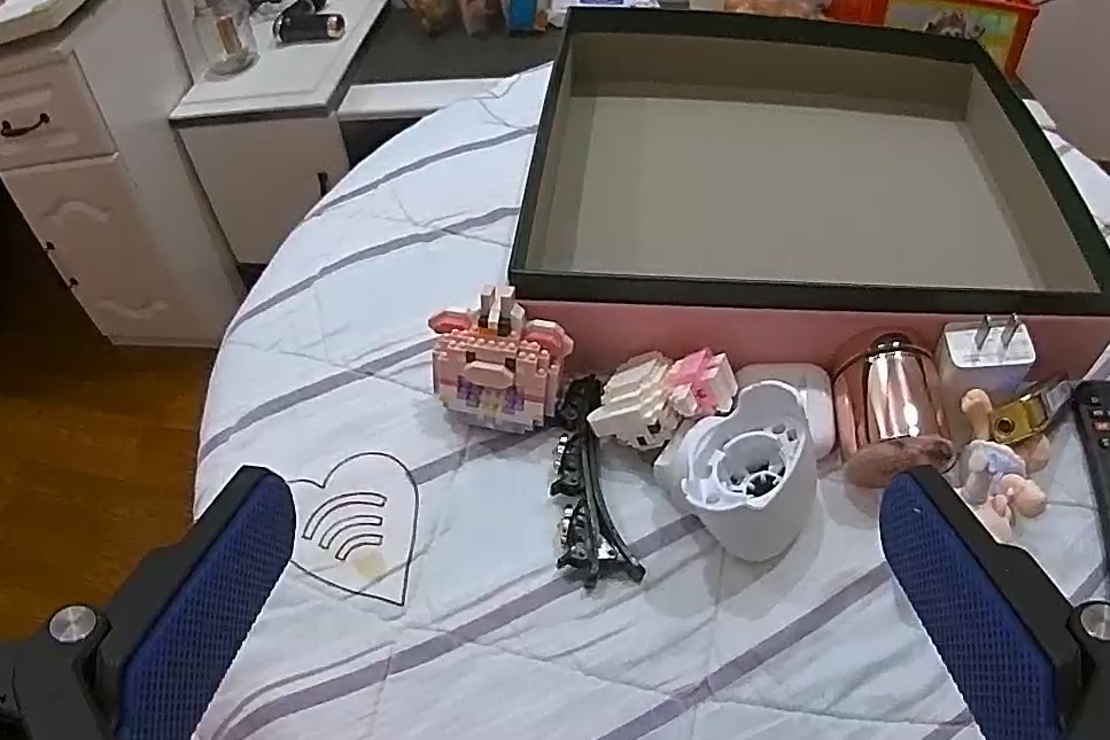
[request] Suppose the pink pig toy located at 498,364 stays put and the copper cylinder located at 887,384 gets nudged toward it. Seen from the camera, does the copper cylinder located at 887,384 slide right or left?
[reply] Left
[request] If the copper cylinder located at 887,384 tows the pink pig toy located at 498,364 behind it, which way is the pair heading in the image, left or right?
[reply] Right
